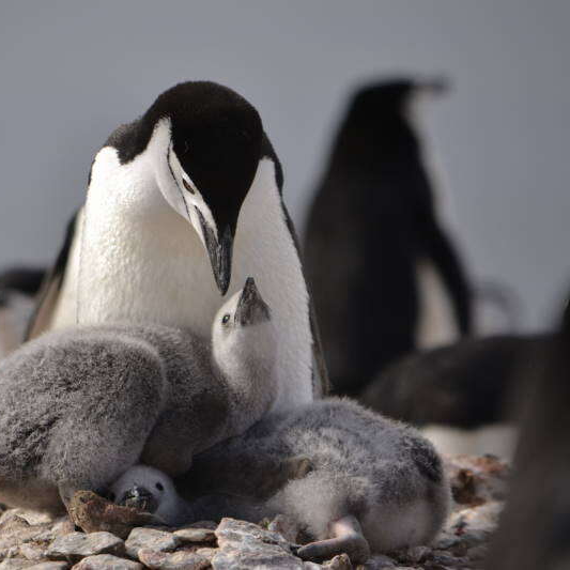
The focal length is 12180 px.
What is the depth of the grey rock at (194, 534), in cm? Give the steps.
Opposite edges: (173, 535), (215, 535)
True size ≈ 2.8 cm
Size in pixels = 215 - 173 = 42 px
Depth = focal length × true size / size in pixels = 12180 × 2.8 / 42 = 812.0 cm
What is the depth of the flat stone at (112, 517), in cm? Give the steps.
Opposite edges: (70, 497), (157, 524)
True size ≈ 6.2 cm
Size in pixels = √((157 - 70)² + (524 - 497)²) = 91 px
Depth = focal length × true size / size in pixels = 12180 × 6.2 / 91 = 829.8 cm
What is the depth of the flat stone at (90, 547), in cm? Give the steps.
Opposite edges: (45, 550), (123, 540)
True size ≈ 5.3 cm
Size in pixels = √((123 - 45)² + (550 - 540)²) = 79 px
Depth = focal length × true size / size in pixels = 12180 × 5.3 / 79 = 817.1 cm
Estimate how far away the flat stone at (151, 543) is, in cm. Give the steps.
Opposite edges: (126, 552), (176, 537)
True size ≈ 3.5 cm
Size in pixels = √((176 - 126)² + (552 - 537)²) = 52 px
Depth = focal length × true size / size in pixels = 12180 × 3.5 / 52 = 819.8 cm
